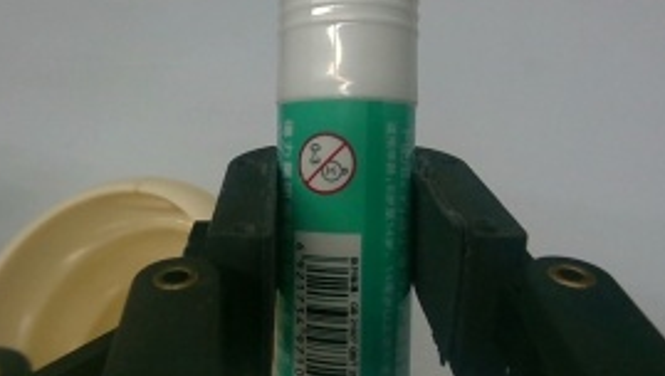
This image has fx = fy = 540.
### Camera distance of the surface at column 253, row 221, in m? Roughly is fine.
That's 0.07 metres.

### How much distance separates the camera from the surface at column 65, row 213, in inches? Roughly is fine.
That's 8 inches.

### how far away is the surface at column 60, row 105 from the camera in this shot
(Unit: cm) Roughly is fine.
Roughly 37 centimetres from the viewpoint.

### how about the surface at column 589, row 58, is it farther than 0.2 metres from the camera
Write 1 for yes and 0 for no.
1

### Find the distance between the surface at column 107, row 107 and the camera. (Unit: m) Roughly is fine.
Somewhere near 0.35 metres.

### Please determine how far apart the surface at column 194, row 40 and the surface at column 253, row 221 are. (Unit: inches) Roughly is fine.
~13 inches

